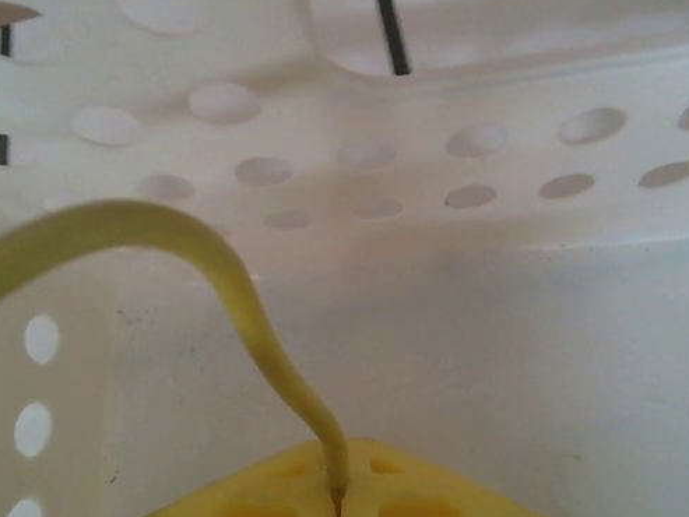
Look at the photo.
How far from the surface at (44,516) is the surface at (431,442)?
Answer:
Around 8cm.
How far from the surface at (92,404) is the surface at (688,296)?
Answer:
Around 11cm.
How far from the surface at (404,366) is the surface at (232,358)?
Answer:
Around 3cm.
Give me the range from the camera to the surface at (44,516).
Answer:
Around 10cm.
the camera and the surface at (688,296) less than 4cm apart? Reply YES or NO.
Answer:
NO.
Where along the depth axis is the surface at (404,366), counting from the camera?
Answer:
Around 10cm.
